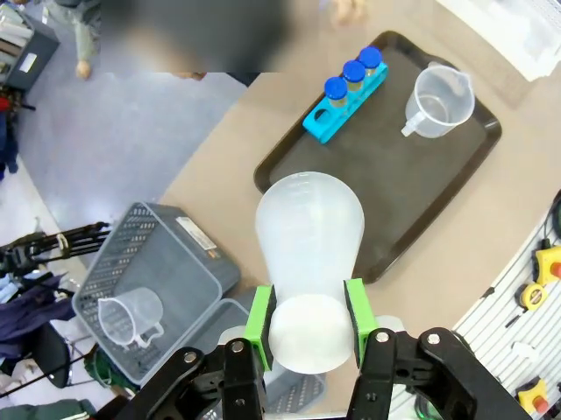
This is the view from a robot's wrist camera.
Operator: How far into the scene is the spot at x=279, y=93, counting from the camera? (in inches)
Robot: 22.4 in, roughly.
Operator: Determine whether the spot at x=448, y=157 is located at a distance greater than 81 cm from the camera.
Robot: no
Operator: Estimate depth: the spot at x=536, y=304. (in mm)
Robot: It's about 553 mm away.
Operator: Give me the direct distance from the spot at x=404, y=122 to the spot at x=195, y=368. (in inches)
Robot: Approximately 21.1 in.
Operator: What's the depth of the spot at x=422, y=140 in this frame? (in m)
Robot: It's about 0.515 m away.
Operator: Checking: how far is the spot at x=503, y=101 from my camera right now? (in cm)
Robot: That's 47.9 cm.
